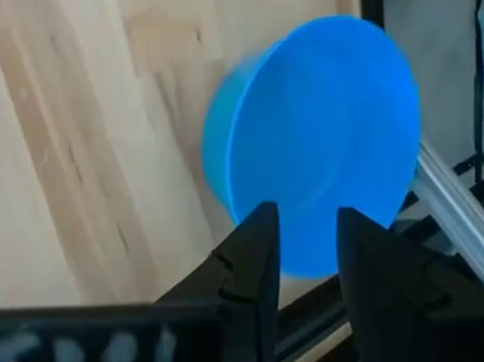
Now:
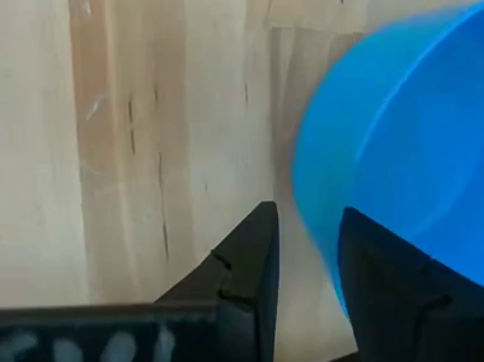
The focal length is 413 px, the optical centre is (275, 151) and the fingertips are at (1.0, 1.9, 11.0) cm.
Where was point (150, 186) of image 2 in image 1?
[100, 201]
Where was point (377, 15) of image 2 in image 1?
[230, 44]
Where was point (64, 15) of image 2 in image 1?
[8, 101]
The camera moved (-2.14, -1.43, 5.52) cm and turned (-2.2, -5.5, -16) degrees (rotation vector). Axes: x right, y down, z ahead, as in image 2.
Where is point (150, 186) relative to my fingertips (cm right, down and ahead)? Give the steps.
Match in image 1: (100, 201)
Lens distortion: small
Corrected for the turn = (100, 201) rotated by (2.2, 5.5, 16) degrees = (140, 141)
Disparity in y = 141 - 186 = -45 px
Pixels from centre = 141 - 151 = -10 px
Depth = (focal length * move down - pixels from centre * move ahead) / disparity = (413 * (-1.43) - (-10) * 5.52) / (-45) = (-590.59 - (-55.2)) / (-45) = -535.39 / (-45) = 11.9 cm
Right of the camera = (x - centre x) * depth / focal length = (150 - 275) * 11.9 / 413 = -3.6 cm
Down from the camera = (y - centre y) * depth / focal length = (186 - 151) * 11.9 / 413 = 1.0 cm
From the fingertips = (right, down, depth) - fingertips = (-3.6, 1.0, 11.9) - (1.0, 1.9, 11.0) = (-4.6, -0.9, 0.9) cm
Between the fingers? maybe
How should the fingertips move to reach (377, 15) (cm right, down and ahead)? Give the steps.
Match in image 1: (230, 44)
Lens distortion: small
Corrected for the turn = (230, 44) rotated by (2.2, 5.5, 16) degrees = (303, 25)
Disparity in x = 303 - 377 = -74 px
Pixels from centre = 303 - 275 = 28 px
Depth = (focal length * move right - pixels from centre * move ahead) / disparity = (413 * (-2.14) - 28 * 5.52) / (-74) = (-883.82 - 154.56) / (-74) = -1038.38 / (-74) = 14.0 cm
Right of the camera = (x - centre x) * depth / focal length = (377 - 275) * 14.0 / 413 = 3.5 cm
Down from the camera = (y - centre y) * depth / focal length = (15 - 151) * 14.0 / 413 = -4.6 cm
From the fingertips = (right, down, depth) - fingertips = (3.5, -4.6, 14.0) - (1.0, 1.9, 11.0) = (2.5, -6.5, 3.0) cm
Between the fingers? no
